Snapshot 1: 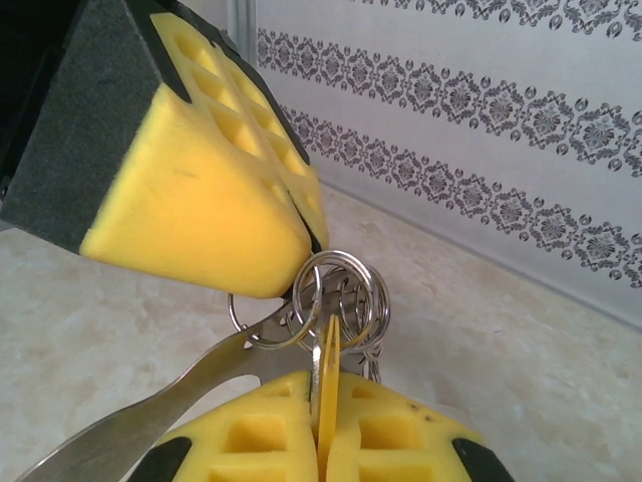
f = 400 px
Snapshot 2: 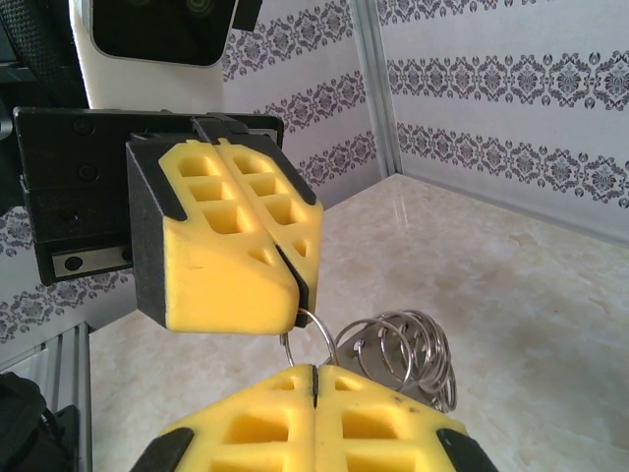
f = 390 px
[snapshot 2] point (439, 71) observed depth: 69.3 centimeters
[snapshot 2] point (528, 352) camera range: 42.5 centimeters
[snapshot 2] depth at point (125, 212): 14.0 centimeters
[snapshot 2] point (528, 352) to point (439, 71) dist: 50.6 centimeters
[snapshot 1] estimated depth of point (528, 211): 55.2 centimeters
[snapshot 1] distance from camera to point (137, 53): 6.9 centimeters
